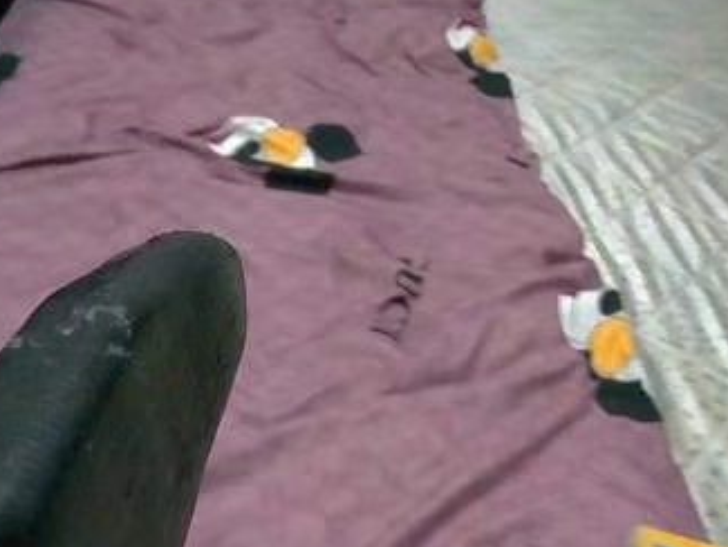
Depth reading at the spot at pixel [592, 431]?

Approximately 54 cm.

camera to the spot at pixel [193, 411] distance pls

Approximately 9 cm.

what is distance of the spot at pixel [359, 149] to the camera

Approximately 76 cm.

